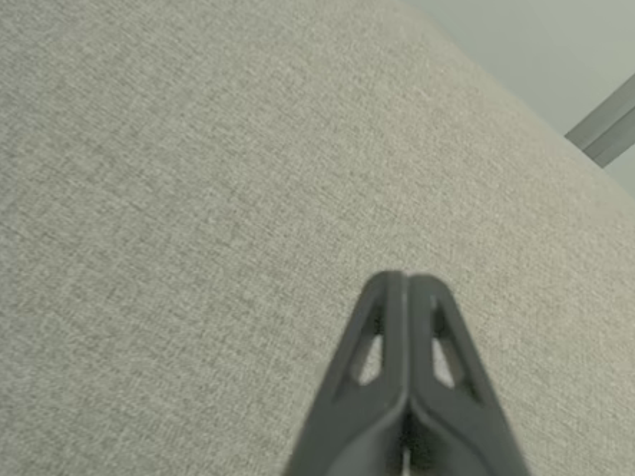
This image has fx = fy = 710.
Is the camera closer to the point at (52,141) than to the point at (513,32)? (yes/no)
yes

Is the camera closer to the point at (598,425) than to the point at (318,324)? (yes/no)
no

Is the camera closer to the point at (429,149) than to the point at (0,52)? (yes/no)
no

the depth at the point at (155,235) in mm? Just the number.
203

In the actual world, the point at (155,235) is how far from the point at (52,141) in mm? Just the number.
38

